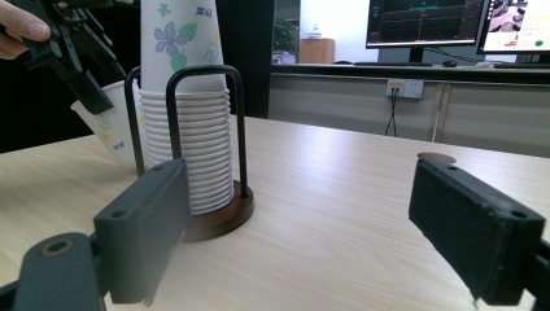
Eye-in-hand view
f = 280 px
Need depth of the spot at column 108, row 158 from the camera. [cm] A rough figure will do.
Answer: 40
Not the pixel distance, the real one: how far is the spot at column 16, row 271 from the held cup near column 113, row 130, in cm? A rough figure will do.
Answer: 16
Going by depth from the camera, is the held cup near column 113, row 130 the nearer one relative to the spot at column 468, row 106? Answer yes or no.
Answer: Yes
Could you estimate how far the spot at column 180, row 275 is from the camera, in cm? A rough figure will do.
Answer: 18
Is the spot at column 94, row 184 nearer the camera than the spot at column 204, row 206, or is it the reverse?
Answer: spot at column 204, row 206
